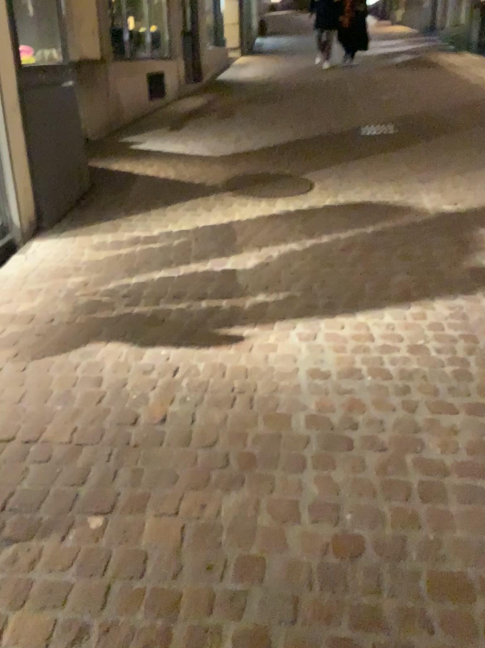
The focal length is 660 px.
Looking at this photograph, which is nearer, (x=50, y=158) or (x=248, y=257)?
(x=248, y=257)

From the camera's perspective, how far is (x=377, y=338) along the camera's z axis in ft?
9.32

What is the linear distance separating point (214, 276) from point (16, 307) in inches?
39.7

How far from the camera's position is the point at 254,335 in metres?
2.88

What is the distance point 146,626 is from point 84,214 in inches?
132

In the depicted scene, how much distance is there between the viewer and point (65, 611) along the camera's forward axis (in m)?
1.59

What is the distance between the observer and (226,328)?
9.64 feet

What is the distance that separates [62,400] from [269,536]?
39.7 inches

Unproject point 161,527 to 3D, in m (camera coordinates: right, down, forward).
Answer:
(-0.23, 0.57, 1.85)

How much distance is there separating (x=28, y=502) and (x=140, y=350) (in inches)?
36.7

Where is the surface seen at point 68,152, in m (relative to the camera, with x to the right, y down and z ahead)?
(-1.20, -1.18, 4.54)

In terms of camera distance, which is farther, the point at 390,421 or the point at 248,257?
the point at 248,257

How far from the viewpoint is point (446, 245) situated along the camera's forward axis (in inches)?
151

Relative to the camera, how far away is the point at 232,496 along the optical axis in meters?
1.96

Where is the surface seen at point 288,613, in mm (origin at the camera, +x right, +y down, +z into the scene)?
(110, 694, 1582)

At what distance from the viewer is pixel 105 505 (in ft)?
6.33

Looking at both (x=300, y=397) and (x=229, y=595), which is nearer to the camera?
(x=229, y=595)

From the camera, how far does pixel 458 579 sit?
5.47ft

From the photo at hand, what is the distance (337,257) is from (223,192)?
146cm

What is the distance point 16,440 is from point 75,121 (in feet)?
10.1

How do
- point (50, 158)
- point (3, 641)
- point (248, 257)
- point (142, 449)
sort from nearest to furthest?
point (3, 641)
point (142, 449)
point (248, 257)
point (50, 158)

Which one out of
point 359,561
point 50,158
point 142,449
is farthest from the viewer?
point 50,158

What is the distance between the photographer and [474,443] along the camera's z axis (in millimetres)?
2167
